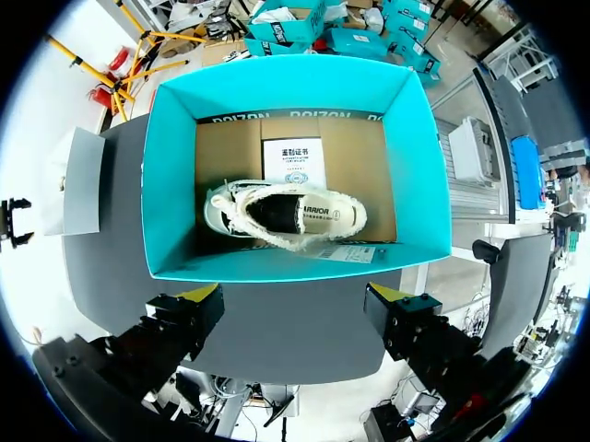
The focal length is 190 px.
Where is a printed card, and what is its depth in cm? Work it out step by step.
Location: (287, 158)
Opposite edges: (263, 162), (324, 162)
Size in pixels = 324 − 263 = 61 px
True size ≈ 11.2 cm
Depth = focal length × true size / size in pixels = 190 × 11.2 / 61 = 34.9 cm
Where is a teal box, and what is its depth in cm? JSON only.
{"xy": [166, 185], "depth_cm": 24.3}
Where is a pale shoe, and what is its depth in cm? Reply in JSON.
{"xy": [285, 213], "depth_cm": 28.3}
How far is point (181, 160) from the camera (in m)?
0.284
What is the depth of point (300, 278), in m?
0.190
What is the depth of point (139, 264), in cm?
34.6
